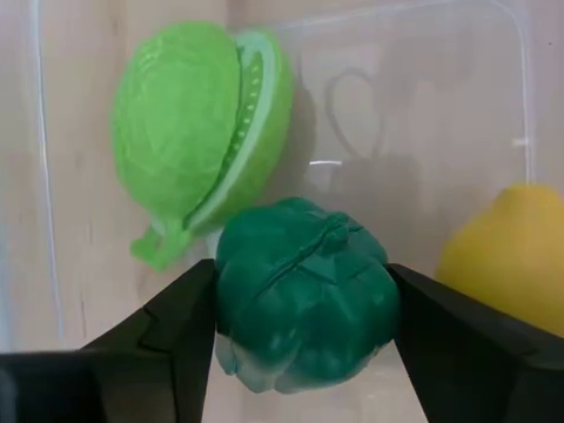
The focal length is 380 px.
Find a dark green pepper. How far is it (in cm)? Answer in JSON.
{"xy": [306, 289], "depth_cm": 8.1}
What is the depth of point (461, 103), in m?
0.124
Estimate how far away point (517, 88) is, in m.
0.120
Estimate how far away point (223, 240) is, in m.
0.098
